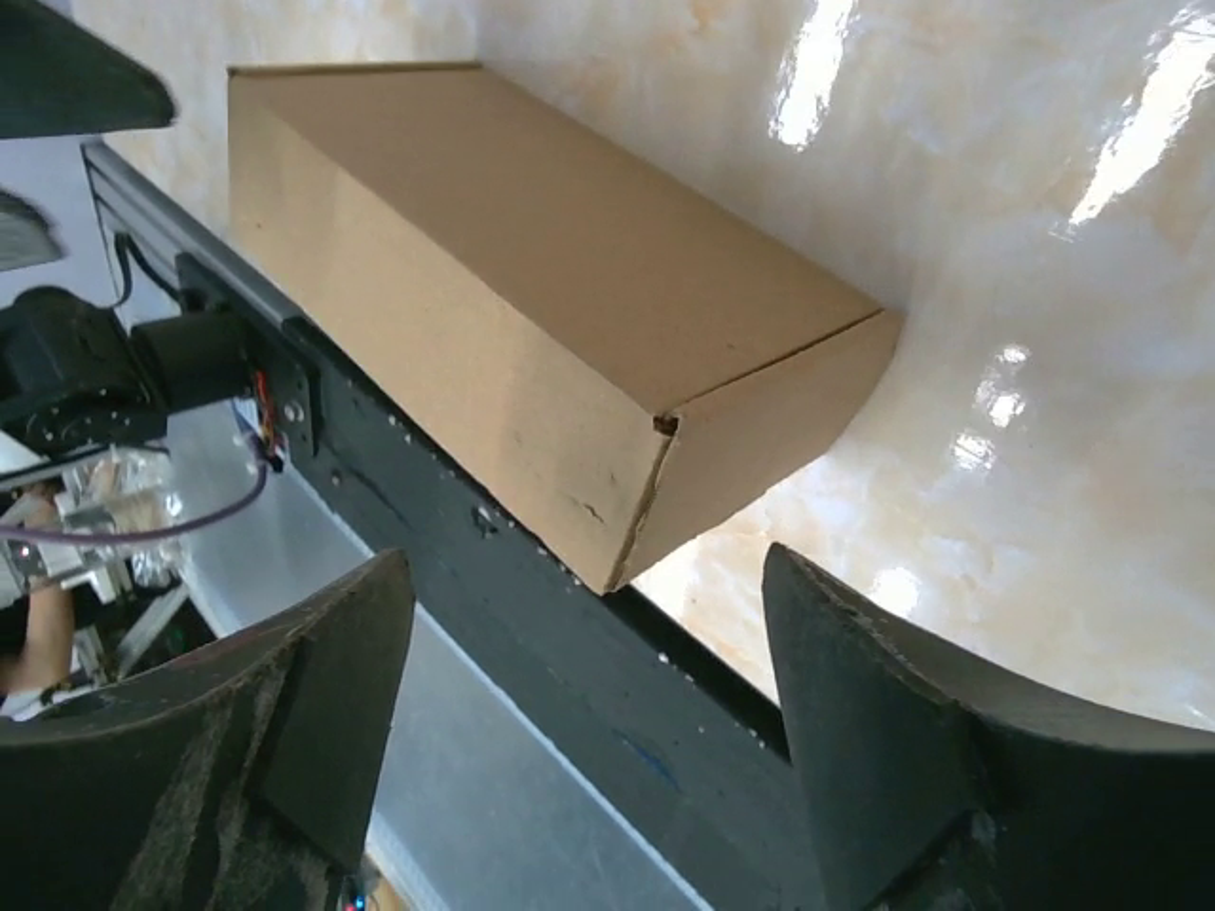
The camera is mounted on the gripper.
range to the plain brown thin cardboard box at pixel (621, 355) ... 0.151 meters
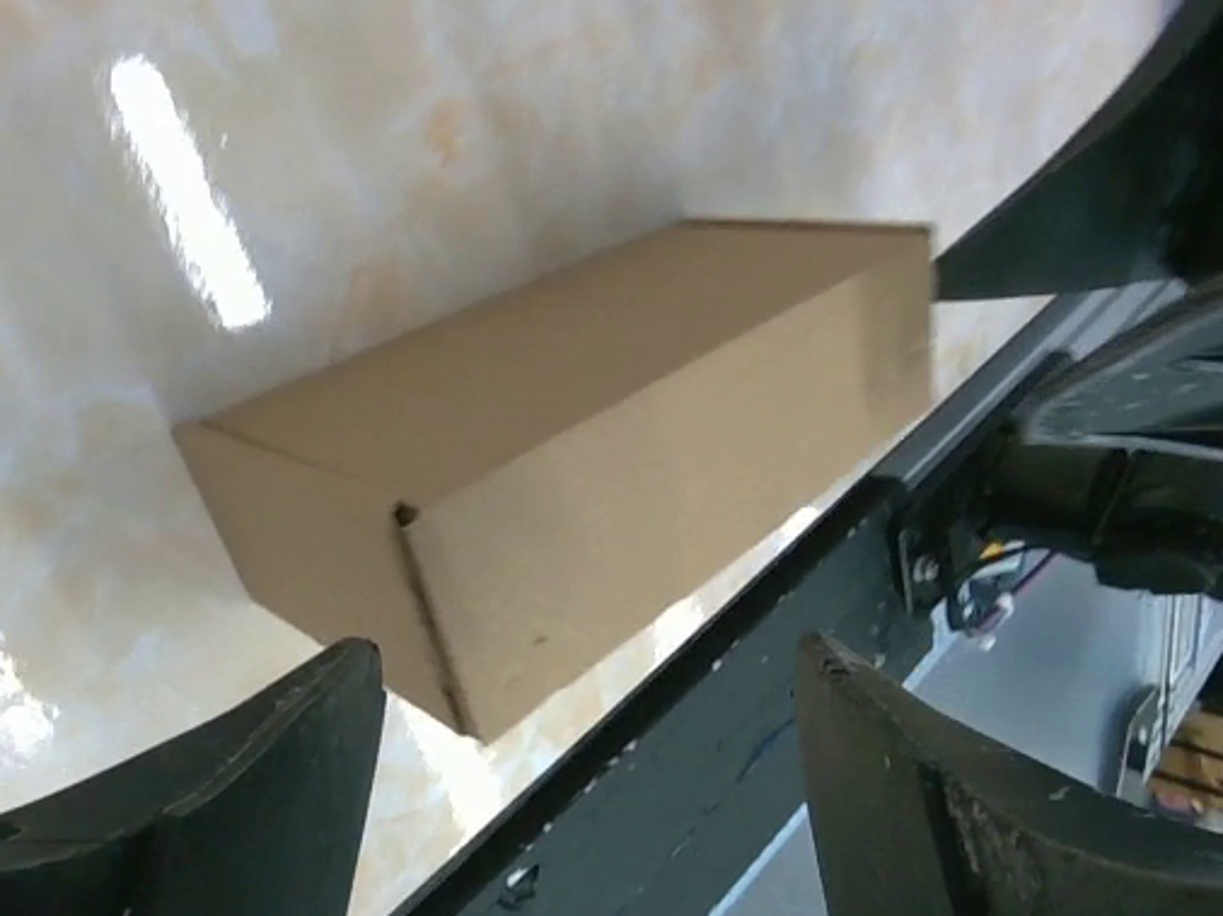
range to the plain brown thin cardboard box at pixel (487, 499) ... 0.175 meters
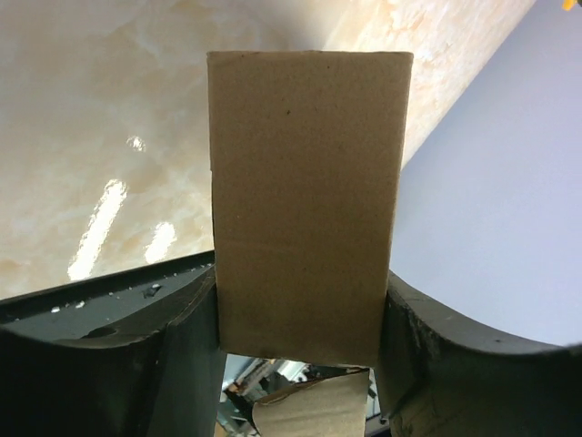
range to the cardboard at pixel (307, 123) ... 0.091 meters
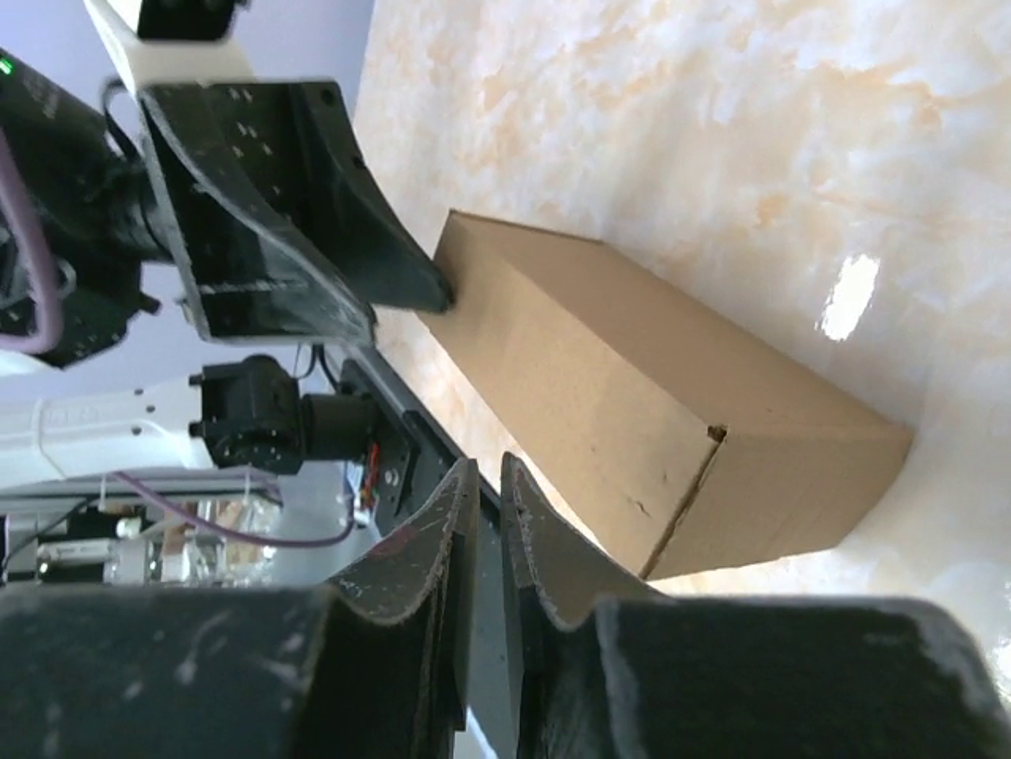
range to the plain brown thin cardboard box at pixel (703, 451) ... 0.152 meters
